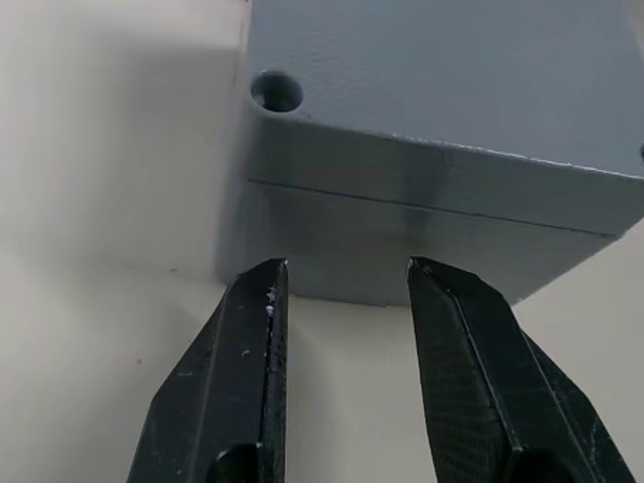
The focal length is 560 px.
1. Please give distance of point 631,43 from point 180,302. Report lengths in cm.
Approximately 10.5 cm
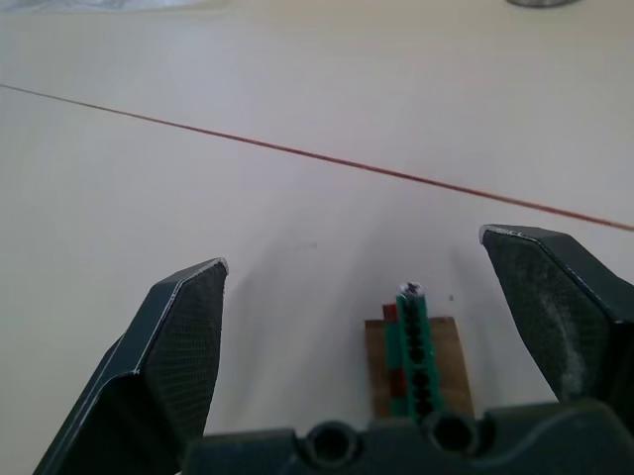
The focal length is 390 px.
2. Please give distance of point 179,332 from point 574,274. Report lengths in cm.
Approximately 7.1 cm
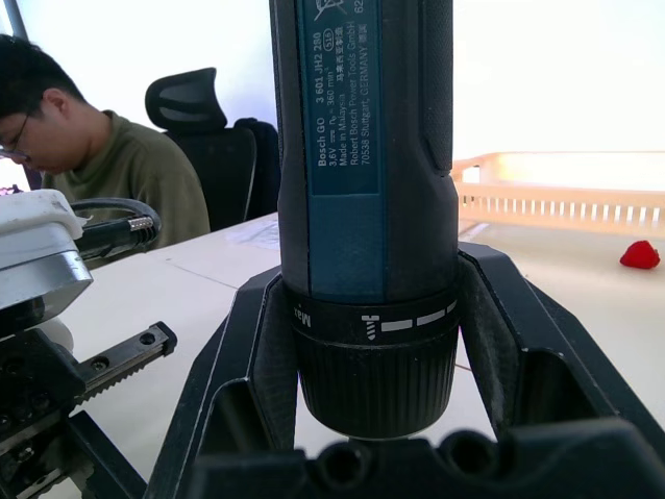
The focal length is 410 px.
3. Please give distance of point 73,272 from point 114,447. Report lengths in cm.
Approximately 6.9 cm
